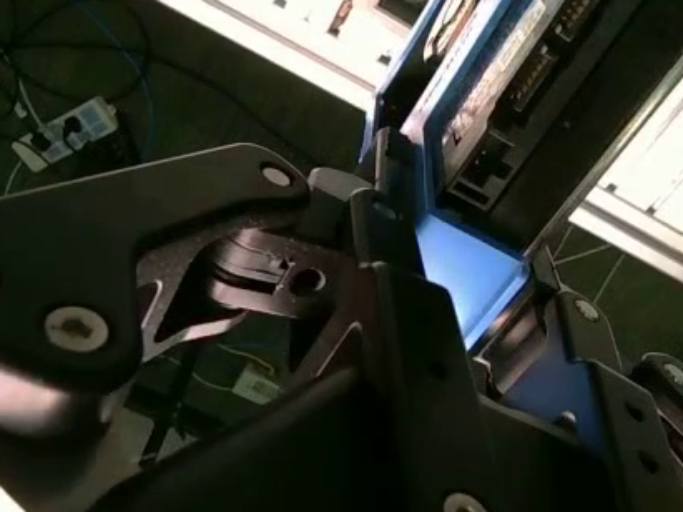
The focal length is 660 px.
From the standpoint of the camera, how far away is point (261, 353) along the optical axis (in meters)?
1.712

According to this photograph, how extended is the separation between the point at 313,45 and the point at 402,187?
35.0cm

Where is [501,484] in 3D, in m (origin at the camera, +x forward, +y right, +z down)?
(0.072, 0.018, 0.025)

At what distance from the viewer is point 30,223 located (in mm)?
81

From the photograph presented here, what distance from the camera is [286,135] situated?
55.47 inches

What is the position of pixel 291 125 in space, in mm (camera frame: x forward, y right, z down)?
(1397, -103, -275)

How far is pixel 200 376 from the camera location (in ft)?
5.839

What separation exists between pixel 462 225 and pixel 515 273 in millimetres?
15

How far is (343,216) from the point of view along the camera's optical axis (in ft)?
0.388

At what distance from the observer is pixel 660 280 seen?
1525 millimetres

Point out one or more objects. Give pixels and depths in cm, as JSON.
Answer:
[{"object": "disk", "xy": [569, 0], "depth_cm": 11.4}]

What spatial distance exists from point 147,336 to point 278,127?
1340mm

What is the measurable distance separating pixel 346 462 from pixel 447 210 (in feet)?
0.235

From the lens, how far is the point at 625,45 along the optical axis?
112 mm

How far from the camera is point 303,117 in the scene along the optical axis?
1385mm

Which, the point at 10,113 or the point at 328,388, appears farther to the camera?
the point at 10,113

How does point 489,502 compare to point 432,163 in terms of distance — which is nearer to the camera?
point 489,502

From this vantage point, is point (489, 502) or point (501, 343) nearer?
point (489, 502)
